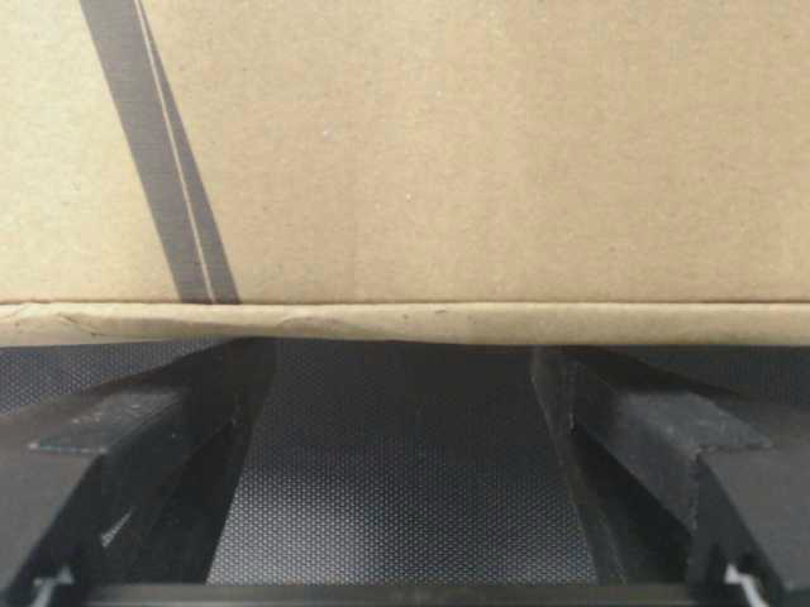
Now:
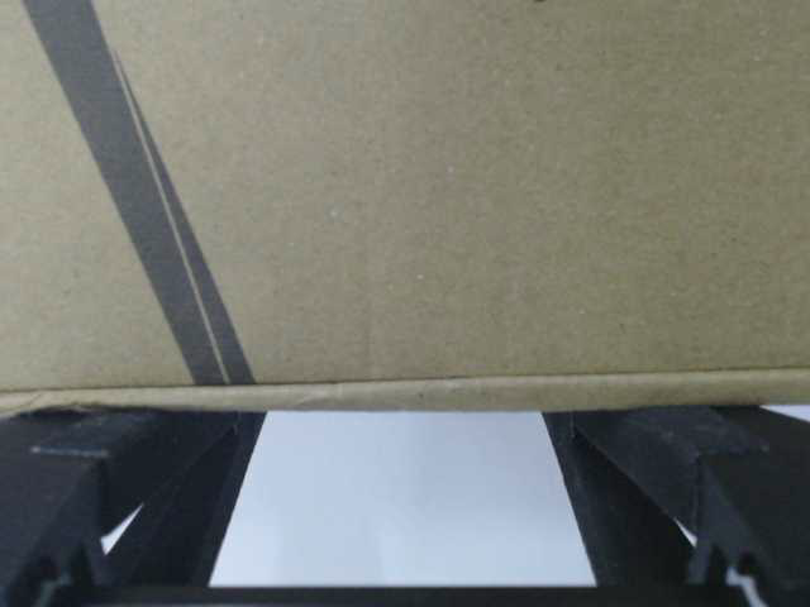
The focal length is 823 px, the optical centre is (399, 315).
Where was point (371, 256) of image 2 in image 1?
moved
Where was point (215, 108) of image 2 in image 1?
moved
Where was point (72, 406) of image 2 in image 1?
moved
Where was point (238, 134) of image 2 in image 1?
moved
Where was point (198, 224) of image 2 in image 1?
moved
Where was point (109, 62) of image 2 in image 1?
moved
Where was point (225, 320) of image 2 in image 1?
moved
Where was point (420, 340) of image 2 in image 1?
moved
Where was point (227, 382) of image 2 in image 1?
moved
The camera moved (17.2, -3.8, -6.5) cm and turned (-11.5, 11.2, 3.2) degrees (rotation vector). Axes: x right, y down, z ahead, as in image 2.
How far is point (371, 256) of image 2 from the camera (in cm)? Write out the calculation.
In image 1: it moved, so can't triangulate
Estimated depth ≈ 10.1 cm
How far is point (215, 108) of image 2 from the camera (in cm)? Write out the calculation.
In image 1: it moved, so can't triangulate
Estimated depth ≈ 9.2 cm
